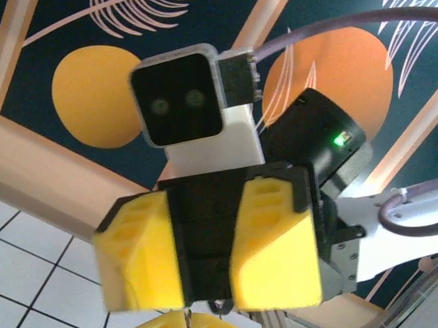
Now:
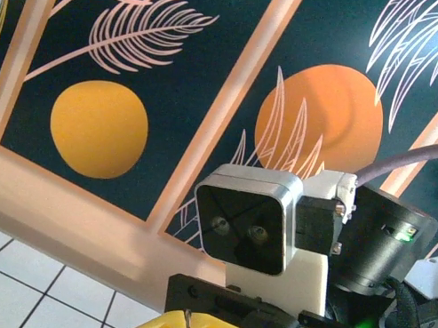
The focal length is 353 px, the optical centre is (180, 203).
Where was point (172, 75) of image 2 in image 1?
[178, 38]
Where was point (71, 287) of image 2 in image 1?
[81, 257]
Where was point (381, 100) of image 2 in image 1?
[392, 63]
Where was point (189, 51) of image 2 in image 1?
[195, 12]
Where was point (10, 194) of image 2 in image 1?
[13, 165]
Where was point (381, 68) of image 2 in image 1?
[394, 28]
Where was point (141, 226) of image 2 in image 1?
hidden
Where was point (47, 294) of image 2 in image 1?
[58, 265]
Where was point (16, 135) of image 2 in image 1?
[17, 104]
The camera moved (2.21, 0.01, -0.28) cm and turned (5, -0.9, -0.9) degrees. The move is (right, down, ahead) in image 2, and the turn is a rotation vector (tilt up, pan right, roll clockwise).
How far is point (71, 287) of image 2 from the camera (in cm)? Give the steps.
Match in image 1: (81, 257)
Lens distortion: small
With the camera's turn undone = (81, 257) rotated by (-5, 0.9, 0.9) degrees = (84, 287)
Disparity in x = 84 - 71 = 13 px
Pixels from centre = 84 - 180 = -96 px
Depth = (focal length * move right - pixels from centre * move ahead) / disparity = (353 * 2.21 - (-96) * (-0.28)) / 13 = (780.13 - 26.88) / 13 = 753.25 / 13 = 57.9 cm
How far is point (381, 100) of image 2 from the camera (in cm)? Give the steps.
Match in image 1: (392, 63)
Lens distortion: small
With the camera's turn undone = (392, 63) rotated by (-5, 0.9, 0.9) degrees = (395, 100)
Disparity in x = 395 - 381 = 14 px
Pixels from centre = 395 - 180 = 215 px
Depth = (focal length * move right - pixels from centre * move ahead) / disparity = (353 * 2.21 - 215 * (-0.28)) / 14 = (780.13 - (-60.2)) / 14 = 840.33 / 14 = 60.0 cm
